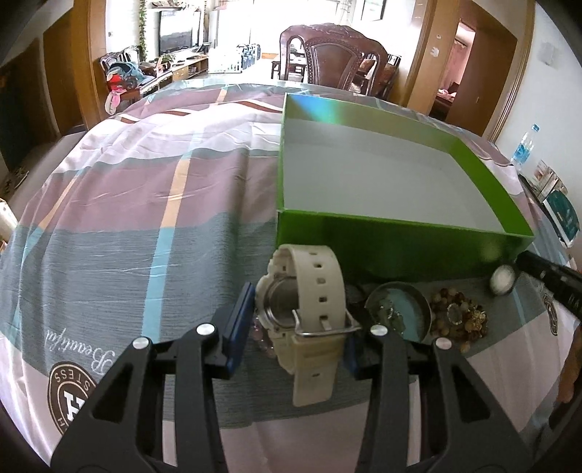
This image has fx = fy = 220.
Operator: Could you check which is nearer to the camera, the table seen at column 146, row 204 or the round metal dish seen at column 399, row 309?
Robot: the round metal dish
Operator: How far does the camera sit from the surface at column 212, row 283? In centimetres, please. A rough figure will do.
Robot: 14cm
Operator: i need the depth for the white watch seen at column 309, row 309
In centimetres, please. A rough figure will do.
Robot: 9cm
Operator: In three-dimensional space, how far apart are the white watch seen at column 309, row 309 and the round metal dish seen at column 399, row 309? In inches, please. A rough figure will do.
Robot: 4in
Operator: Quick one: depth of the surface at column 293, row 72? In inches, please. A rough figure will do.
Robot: 117in
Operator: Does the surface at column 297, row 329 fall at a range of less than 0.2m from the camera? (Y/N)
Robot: Y
